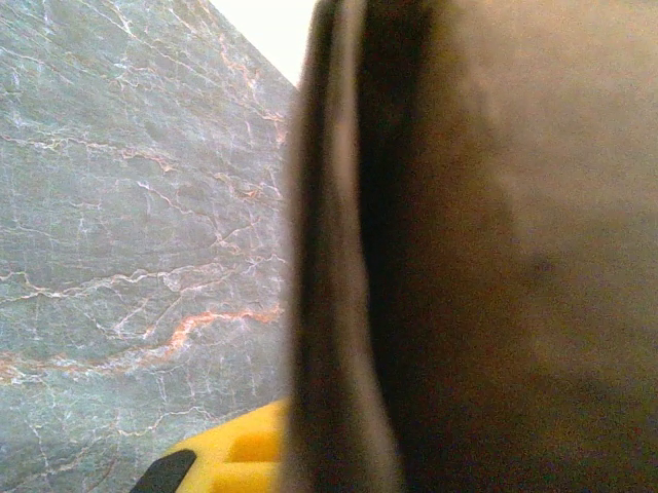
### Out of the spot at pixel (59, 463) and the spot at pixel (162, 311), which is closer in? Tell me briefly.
The spot at pixel (59, 463) is closest.

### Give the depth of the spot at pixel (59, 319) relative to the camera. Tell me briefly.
Approximately 16.2 cm.

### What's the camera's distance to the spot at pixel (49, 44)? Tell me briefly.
Roughly 20.1 cm.

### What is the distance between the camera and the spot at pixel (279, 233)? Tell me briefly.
I'd estimate 29.8 cm.

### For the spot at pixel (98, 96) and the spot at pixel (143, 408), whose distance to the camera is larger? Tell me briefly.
Probably the spot at pixel (98, 96).

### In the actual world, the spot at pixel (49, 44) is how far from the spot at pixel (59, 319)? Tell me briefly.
14.0 cm or so.

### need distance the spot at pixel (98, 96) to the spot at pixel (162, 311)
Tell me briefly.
Best guess: 12.0 cm.

